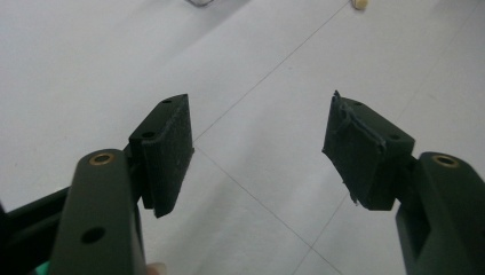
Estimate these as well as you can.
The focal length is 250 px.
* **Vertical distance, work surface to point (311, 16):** 0 centimetres
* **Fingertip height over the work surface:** 5 centimetres
